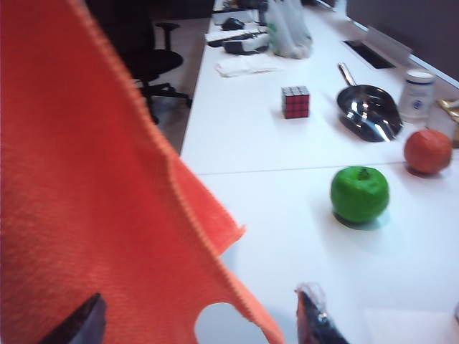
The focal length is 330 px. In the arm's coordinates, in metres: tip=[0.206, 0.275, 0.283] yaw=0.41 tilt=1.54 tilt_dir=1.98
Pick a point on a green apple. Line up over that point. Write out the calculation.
Green apple: at (359, 193)
Going straight down, the gripper lands: below the picture
Gap right in the picture: about 0.166 m
Gap up in the picture: about 0.291 m
Picture right, in the arm's axes = (cos(yaw), sin(yaw)) = (cos(0.41), sin(0.41)) = (0.917, 0.399)
Picture up, in the arm's axes = (-sin(yaw), cos(yaw)) = (-0.399, 0.917)
Move = gap right * picture right + gap up * picture up = 0.166 * (0.917, 0.399) + 0.291 * (-0.399, 0.917) = (0.036, 0.333) m
New position = tip + move = (0.206, 0.275) + (0.036, 0.333) = (0.242, 0.608) m
Distance to move = sqrt(0.036^2 + 0.333^2) = 0.335 m
Lined up before the move (within 0.02 m)? 0.335 >= 0.02, so no
